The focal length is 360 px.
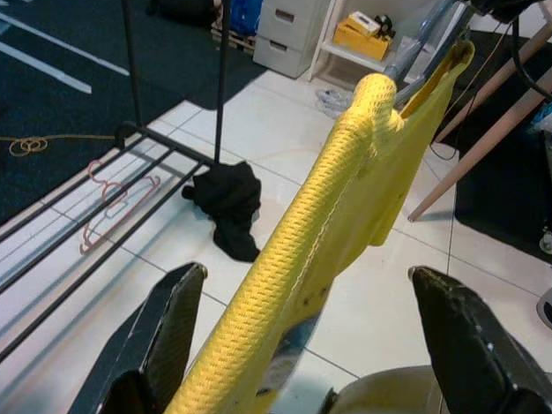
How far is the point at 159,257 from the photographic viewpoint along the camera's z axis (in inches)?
39.18

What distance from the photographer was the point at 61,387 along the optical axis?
0.75m

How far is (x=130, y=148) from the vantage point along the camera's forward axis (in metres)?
1.19

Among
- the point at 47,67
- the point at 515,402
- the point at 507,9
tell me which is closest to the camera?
the point at 515,402

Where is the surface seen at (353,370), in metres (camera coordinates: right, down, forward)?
(0.196, 0.413, 0.902)

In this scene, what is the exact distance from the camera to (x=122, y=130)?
3.868 ft

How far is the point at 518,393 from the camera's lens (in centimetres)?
6.5

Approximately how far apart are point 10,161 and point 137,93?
438mm

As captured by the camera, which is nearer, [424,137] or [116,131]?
[424,137]

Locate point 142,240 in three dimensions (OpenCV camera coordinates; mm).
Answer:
(-379, 96, 1020)

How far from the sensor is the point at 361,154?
0.10 m

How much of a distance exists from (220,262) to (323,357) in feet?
1.23

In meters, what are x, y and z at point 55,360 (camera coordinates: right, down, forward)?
(-0.476, 0.333, 0.777)

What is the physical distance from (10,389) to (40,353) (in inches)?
2.98

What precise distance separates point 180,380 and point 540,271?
5.107 feet

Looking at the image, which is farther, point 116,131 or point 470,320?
point 116,131

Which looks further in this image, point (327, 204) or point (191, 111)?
point (191, 111)

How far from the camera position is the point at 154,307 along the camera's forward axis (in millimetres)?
80

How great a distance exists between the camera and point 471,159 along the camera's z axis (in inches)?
40.67

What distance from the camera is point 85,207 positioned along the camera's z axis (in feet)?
3.45

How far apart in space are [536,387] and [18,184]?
1.26 metres

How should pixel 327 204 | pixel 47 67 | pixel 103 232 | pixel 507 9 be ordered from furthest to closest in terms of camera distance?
pixel 47 67 → pixel 103 232 → pixel 507 9 → pixel 327 204

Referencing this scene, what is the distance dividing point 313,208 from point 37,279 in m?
1.01
